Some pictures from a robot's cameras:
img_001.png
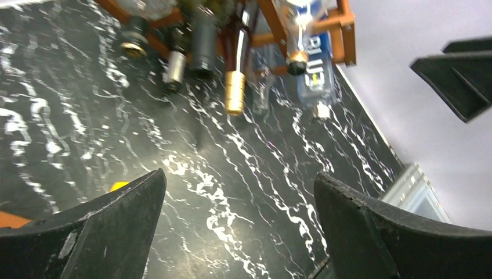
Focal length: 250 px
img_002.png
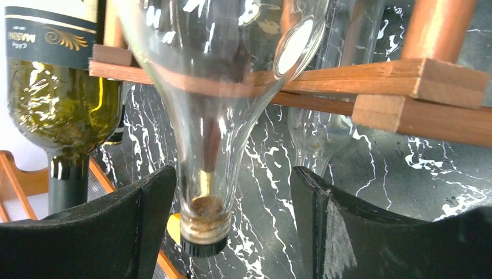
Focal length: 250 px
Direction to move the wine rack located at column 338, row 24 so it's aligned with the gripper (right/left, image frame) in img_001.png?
Left.
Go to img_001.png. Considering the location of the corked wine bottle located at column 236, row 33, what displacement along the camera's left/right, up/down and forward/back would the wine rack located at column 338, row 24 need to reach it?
Left 16.3 centimetres / down 1.2 centimetres / forward 0.6 centimetres.
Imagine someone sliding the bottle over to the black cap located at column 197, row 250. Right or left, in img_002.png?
Right.
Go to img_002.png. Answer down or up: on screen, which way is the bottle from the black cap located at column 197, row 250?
Up.
